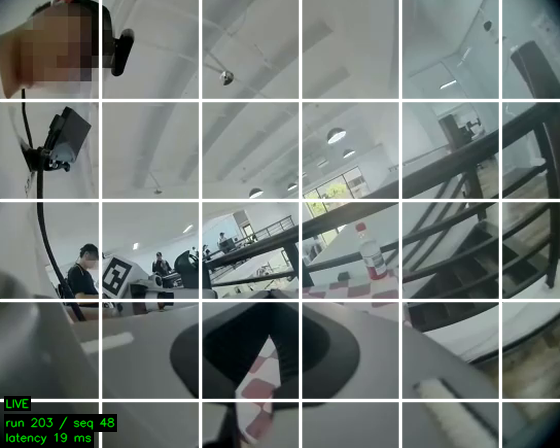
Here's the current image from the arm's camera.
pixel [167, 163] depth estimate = 3.4 m
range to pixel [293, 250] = 0.8 m
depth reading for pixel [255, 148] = 4.5 m
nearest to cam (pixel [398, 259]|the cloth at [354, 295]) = the cloth at [354, 295]
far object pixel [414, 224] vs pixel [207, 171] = pixel [207, 171]
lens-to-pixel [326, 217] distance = 0.7 m
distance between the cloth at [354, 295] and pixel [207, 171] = 5.3 m
